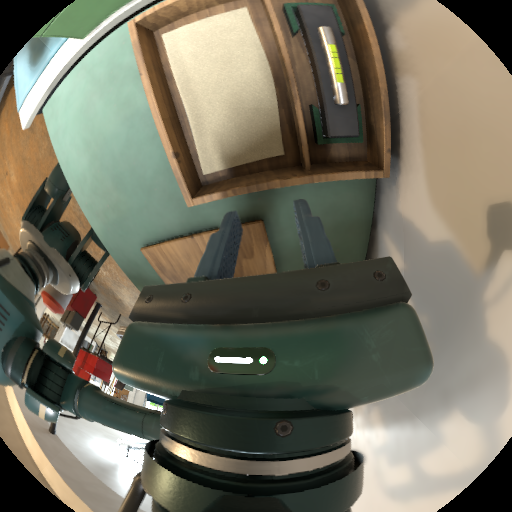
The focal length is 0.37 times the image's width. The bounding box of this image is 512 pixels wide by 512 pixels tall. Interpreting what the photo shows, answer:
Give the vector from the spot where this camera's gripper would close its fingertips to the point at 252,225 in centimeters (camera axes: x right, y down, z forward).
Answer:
(-1.4, -1.0, 11.1)

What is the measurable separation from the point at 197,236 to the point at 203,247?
2.2 centimetres

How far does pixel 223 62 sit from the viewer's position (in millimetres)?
122

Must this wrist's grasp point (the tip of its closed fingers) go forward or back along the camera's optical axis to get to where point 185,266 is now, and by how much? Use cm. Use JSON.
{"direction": "forward", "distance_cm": 17.3}

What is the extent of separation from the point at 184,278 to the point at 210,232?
5.01 inches

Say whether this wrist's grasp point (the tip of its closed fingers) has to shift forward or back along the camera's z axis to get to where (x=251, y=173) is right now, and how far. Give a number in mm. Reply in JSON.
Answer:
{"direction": "forward", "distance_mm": 65}

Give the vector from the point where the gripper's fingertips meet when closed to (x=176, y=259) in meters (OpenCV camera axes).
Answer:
(-0.148, 0.039, 0.162)

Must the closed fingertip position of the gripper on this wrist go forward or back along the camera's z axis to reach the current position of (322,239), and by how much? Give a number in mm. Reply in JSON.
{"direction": "back", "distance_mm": 54}

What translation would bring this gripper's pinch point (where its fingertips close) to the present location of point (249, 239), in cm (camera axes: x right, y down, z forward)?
(-1.8, 0.8, 12.7)

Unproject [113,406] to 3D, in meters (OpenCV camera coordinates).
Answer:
(-0.235, 0.248, 0.175)

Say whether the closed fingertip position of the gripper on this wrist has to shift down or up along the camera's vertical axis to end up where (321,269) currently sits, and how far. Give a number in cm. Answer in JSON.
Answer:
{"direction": "down", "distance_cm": 3.7}

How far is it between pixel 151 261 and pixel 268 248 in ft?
0.722

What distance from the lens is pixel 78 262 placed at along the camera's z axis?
40.2 cm

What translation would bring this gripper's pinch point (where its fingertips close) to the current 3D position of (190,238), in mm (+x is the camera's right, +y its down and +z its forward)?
(-110, 5, 131)

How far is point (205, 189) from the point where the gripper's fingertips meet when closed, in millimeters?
102

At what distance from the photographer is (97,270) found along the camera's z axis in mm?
439

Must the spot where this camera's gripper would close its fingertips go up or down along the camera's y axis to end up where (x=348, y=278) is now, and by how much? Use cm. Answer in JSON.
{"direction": "down", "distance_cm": 4.0}

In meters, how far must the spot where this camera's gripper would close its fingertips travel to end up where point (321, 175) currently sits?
0.077

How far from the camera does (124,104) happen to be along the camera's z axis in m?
0.149

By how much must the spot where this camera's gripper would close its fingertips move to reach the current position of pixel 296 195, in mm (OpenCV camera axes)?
(45, -48, 90)
